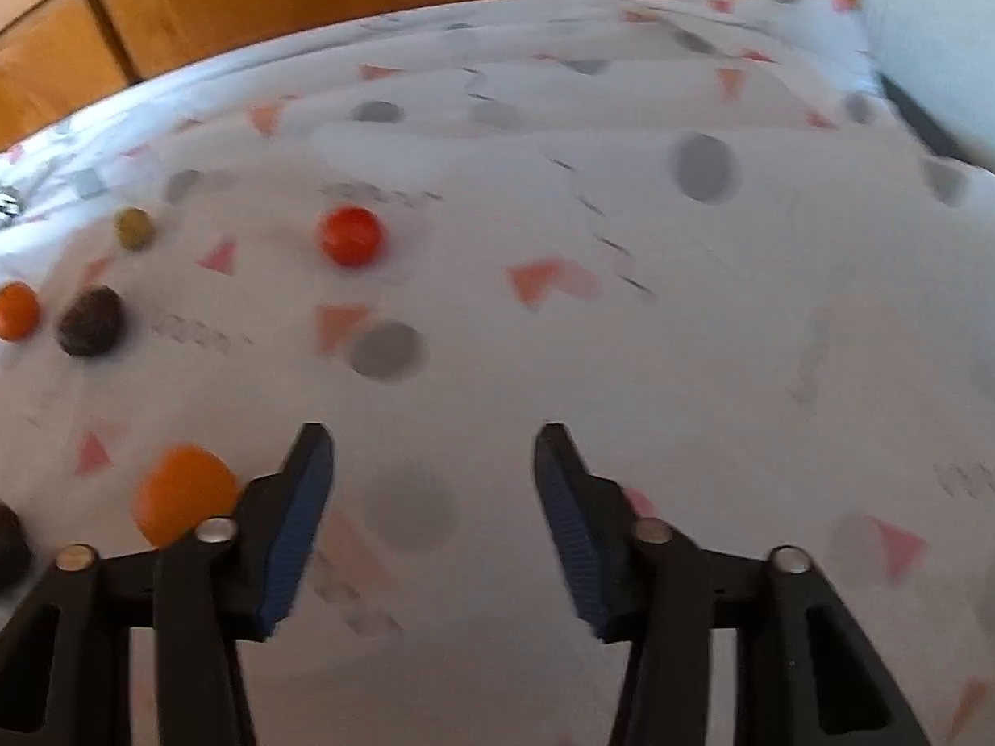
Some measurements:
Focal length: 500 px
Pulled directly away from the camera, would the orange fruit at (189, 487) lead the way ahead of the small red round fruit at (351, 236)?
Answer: no
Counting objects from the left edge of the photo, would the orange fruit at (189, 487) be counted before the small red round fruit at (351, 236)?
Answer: yes
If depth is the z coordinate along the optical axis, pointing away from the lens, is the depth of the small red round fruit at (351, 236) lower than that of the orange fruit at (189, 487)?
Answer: no
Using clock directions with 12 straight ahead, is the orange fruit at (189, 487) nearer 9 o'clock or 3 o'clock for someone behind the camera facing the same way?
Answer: 9 o'clock
